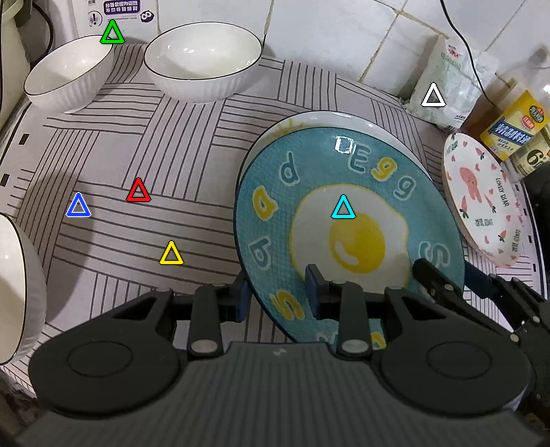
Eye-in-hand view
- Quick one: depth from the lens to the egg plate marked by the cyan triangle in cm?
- About 21 centimeters
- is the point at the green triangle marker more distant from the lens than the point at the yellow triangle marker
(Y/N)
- Y
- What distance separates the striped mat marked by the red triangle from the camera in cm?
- About 20 centimeters
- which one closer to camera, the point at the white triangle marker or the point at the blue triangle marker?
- The point at the blue triangle marker
